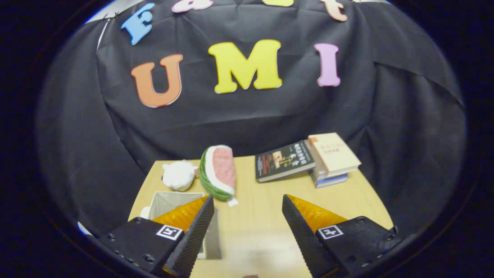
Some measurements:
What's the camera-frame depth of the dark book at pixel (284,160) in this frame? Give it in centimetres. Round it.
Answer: Close to 63 cm.
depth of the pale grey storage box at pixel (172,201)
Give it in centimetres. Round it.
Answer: Looks like 40 cm.
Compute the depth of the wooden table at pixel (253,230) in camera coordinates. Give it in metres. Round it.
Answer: Looks like 0.40 m.
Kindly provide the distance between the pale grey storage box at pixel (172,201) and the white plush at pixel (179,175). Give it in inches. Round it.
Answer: That's roughly 6 in.
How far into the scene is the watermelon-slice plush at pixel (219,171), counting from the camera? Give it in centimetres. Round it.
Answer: About 53 cm from the camera.
